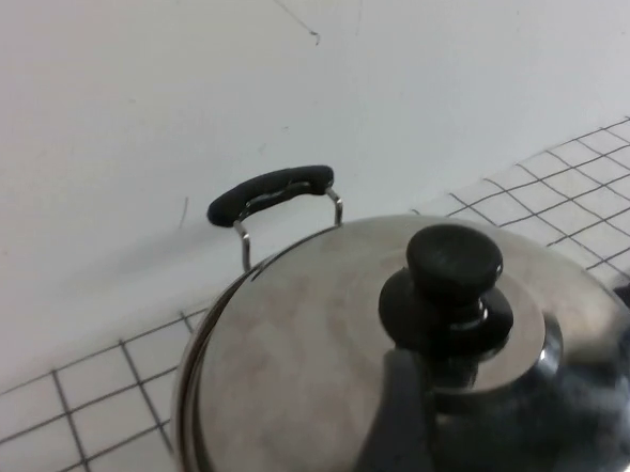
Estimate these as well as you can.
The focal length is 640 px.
What is the depth value of the point at (492, 5)?
Answer: Around 56.5 cm.
Which one is more in the foreground, the point at (304, 178) or the point at (368, 92)?
Answer: The point at (304, 178).
So which is further, the point at (346, 141) or the point at (41, 294)?
Answer: The point at (346, 141).
Measure the straight-line distance from the point at (126, 399) to the point at (346, 141).
Answer: Around 27.7 cm.
How far away does the point at (275, 158) sit from the point where this was shot?
Answer: Around 53.1 cm.
how far the point at (41, 294) from the point at (304, 178)
Answer: Around 20.9 cm.
Tell me the distance from the camera to the point at (126, 399).
Answer: Around 46.0 cm.
Please give distance of the point at (492, 5) from the point at (368, 92).
Answer: Around 13.5 cm.
